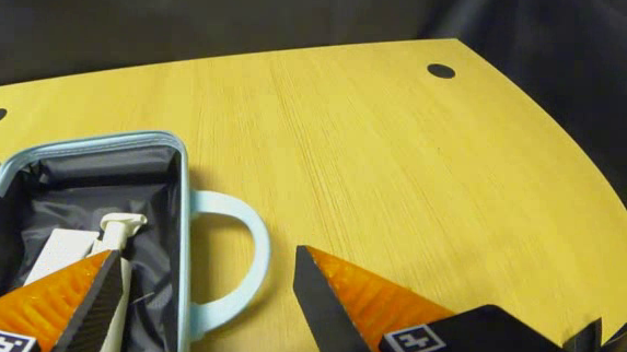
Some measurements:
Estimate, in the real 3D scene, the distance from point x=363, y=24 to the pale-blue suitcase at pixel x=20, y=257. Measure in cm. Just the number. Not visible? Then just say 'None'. 75.4
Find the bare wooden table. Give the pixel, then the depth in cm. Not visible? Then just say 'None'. x=381, y=169, 43.9 centimetres
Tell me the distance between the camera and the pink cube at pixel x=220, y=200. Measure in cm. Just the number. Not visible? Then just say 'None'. None
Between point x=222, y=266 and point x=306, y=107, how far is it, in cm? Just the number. 30.5
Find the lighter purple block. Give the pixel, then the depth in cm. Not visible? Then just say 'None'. None
